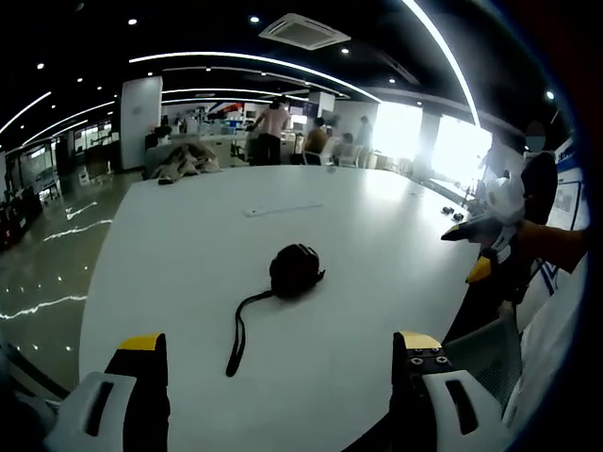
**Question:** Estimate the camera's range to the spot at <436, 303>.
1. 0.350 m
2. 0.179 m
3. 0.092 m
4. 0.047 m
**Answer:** 1

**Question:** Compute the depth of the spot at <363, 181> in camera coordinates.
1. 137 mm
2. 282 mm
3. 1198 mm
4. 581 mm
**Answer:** 3

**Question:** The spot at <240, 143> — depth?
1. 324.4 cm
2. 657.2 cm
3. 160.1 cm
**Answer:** 1

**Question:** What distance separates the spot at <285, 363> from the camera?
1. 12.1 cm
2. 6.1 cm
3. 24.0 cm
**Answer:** 3

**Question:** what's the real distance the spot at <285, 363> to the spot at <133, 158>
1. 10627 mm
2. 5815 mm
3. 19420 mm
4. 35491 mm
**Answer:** 2

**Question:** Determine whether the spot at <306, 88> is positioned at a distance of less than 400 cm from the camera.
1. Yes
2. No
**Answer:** 2

